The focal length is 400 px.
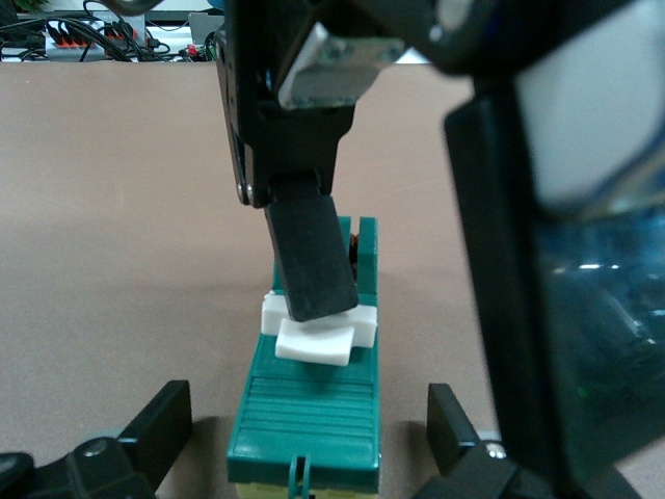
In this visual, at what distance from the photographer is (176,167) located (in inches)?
12.86

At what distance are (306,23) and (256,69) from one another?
0.029 meters

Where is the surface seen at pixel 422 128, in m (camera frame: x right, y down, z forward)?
(0.087, -0.126, 0.403)

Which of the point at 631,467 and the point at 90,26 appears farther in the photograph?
the point at 90,26

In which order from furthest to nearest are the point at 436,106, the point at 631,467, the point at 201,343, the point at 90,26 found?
the point at 90,26 → the point at 436,106 → the point at 201,343 → the point at 631,467

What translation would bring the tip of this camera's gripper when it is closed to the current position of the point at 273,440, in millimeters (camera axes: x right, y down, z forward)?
(-8, -8, -49)

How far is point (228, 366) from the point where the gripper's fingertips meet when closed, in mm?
39

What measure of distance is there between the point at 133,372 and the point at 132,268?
7.4 centimetres

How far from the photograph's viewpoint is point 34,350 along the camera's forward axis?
17.7 cm

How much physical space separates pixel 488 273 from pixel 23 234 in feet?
0.946

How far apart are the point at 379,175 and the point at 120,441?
254 millimetres

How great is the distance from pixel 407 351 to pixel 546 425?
119mm

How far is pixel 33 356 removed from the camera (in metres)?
0.174

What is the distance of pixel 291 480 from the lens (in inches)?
4.39

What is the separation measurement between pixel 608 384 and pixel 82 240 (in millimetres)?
271

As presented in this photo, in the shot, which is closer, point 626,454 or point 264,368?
point 626,454

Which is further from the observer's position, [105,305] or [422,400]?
[105,305]

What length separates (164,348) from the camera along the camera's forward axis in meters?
0.179

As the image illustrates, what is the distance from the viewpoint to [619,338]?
6.1 cm

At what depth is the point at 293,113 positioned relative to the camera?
115 millimetres

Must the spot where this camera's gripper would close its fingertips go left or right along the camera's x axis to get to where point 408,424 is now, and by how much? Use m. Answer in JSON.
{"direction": "right", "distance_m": 0.038}

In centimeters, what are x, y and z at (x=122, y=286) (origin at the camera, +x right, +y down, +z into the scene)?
(-11.3, 1.7, 21.2)

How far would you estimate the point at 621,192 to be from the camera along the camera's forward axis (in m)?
0.049

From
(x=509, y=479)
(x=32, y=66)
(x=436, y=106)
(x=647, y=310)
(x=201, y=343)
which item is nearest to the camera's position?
(x=647, y=310)

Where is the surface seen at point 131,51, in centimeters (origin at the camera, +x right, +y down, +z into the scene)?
(-34.6, -34.3, 67.7)

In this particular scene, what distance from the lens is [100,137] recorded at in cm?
38.0

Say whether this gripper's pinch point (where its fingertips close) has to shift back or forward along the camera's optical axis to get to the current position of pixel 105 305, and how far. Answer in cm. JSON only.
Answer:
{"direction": "forward", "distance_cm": 3.6}
